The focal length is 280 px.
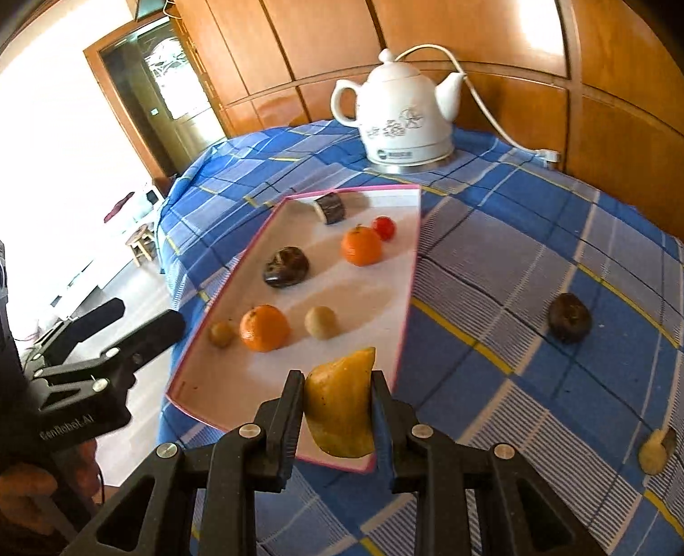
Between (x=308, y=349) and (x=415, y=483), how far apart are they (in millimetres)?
174

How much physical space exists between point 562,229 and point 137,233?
7.587 ft

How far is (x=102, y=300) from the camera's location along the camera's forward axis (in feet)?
5.504

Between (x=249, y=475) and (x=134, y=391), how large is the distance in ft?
4.506

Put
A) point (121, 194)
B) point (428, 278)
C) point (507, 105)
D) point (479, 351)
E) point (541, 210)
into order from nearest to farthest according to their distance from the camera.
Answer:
1. point (479, 351)
2. point (428, 278)
3. point (541, 210)
4. point (507, 105)
5. point (121, 194)

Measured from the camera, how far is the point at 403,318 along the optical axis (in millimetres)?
189

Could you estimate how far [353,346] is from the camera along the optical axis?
0.710 feet

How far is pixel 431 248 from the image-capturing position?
0.888ft

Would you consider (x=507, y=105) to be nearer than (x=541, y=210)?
No

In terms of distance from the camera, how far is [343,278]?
0.891ft

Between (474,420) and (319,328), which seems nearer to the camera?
(474,420)

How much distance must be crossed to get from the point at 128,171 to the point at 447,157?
2.763 metres

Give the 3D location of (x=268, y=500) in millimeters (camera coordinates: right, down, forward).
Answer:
(-54, 163, 151)

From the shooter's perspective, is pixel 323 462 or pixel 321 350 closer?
pixel 323 462

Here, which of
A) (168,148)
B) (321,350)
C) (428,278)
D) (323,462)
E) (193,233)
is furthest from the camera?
(168,148)

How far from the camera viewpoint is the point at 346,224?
1.099 feet

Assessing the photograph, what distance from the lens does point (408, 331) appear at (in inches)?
8.44

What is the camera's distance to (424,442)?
6.8cm

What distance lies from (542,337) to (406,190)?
21.8cm

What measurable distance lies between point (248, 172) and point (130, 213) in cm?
175.1

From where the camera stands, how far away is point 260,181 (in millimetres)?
549

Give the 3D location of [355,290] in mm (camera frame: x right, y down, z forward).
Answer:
(12, 11, 258)

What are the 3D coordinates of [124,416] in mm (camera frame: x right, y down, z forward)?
(-84, 51, 72)
